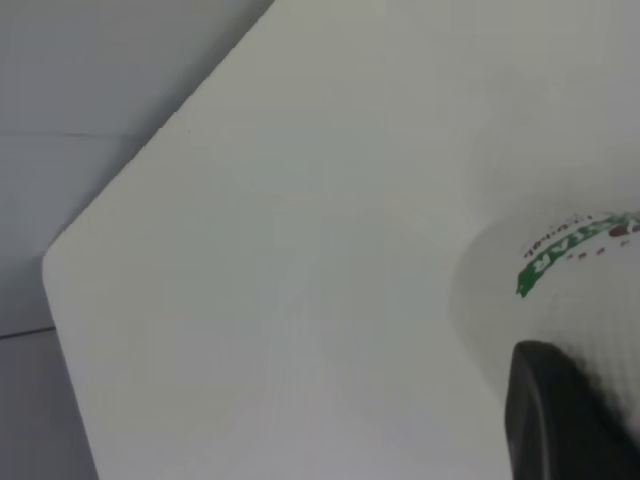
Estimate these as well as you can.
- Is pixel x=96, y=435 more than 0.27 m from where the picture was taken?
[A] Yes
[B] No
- A
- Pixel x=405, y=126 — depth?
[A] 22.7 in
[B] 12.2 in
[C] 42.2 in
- B
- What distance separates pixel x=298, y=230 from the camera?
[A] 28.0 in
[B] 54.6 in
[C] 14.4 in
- C
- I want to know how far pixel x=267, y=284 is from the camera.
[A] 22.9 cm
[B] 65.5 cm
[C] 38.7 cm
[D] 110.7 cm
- C
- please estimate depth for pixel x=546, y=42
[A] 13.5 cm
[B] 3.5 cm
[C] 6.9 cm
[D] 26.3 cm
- D
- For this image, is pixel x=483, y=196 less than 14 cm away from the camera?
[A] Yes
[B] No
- B
